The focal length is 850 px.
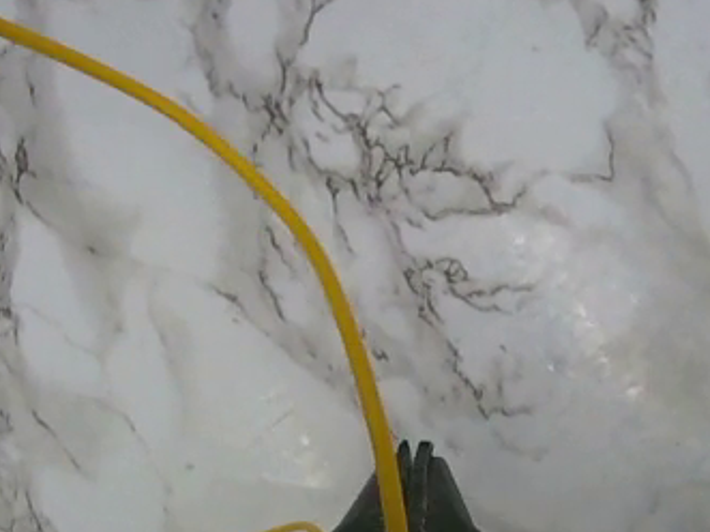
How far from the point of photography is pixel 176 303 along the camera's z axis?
0.831ft

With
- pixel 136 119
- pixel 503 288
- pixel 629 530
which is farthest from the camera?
pixel 136 119

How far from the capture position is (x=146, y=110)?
11.21 inches

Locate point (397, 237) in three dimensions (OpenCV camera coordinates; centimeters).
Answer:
(1.2, -0.8, 23.4)

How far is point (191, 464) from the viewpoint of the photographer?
0.232m

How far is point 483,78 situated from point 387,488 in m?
0.150

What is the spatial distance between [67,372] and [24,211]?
61mm

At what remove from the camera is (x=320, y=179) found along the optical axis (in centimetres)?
25.1

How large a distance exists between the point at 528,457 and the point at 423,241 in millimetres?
66

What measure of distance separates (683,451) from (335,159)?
0.127 metres

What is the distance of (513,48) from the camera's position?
9.56 inches

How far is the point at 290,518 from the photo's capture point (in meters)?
0.215

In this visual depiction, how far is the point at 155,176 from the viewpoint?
0.274 metres

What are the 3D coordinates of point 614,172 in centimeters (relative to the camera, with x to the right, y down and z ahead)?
(6.8, -2.4, 21.8)

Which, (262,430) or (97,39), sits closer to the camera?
(262,430)

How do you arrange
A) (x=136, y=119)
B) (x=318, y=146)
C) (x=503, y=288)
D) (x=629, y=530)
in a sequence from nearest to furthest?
(x=629, y=530) < (x=503, y=288) < (x=318, y=146) < (x=136, y=119)

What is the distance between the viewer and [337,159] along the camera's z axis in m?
0.251

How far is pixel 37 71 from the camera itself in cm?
31.0

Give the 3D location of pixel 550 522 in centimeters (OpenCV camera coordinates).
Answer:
(4.6, 6.1, 19.1)

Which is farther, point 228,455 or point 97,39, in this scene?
point 97,39

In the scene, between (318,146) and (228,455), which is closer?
(228,455)

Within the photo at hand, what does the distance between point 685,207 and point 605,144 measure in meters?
0.028

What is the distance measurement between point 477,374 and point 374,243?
0.160 ft
